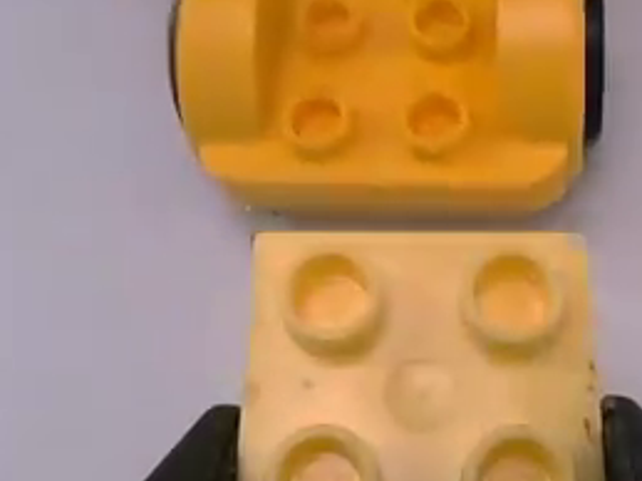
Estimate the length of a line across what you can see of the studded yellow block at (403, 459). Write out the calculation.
Real span: about 3.1 cm
Endpoints: (239, 459), (601, 459)
Span in the image = 601 - 239 = 362 px
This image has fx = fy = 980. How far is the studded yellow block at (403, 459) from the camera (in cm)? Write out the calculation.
Distance = focal length * real span / span in the image = 980 * 3.1 / 362 = 8.4 cm
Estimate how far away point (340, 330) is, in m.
0.086
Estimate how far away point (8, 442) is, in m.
0.139
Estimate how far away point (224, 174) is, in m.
0.133
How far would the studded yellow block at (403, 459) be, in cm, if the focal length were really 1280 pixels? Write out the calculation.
Distance = focal length * real span / span in the image = 1280 * 3.1 / 362 = 11.0 cm
